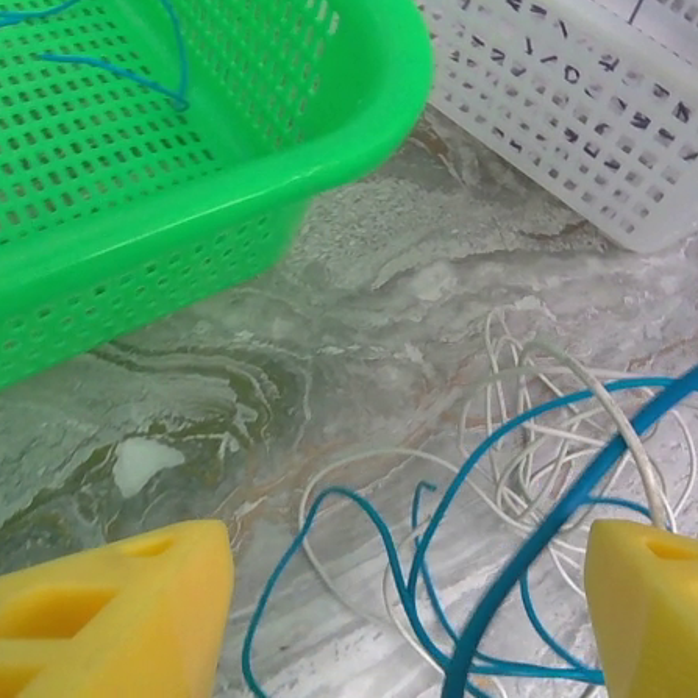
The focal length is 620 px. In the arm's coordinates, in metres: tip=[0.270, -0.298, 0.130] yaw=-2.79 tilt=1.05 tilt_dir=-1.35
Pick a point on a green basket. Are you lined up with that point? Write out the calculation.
Green basket: at (178, 206)
Going straight down, the gripper lands at: (326, 639)
Gap right in the image ~ -0.050 m
Gap up in the image ~ 0.074 m
Image right, in the arm's axes = (cos(yaw), sin(yaw)) = (cos(-2.79), sin(-2.79)) = (-0.939, -0.344)
Image up, in the arm's axes = (-sin(yaw), cos(yaw)) = (0.344, -0.939)
Move = gap right * image right + gap up * image up = -0.050 * (-0.939, -0.344) + 0.074 * (0.344, -0.939) = (0.072, -0.052) m
Target = tip + move = (0.270, -0.298) + (0.072, -0.052) = (0.342, -0.350) m
Length of the move = sqrt(0.072**2 + (-0.052)**2) = 0.089 m
Lined up (within 0.02 m)? 0.089 >= 0.02, so no
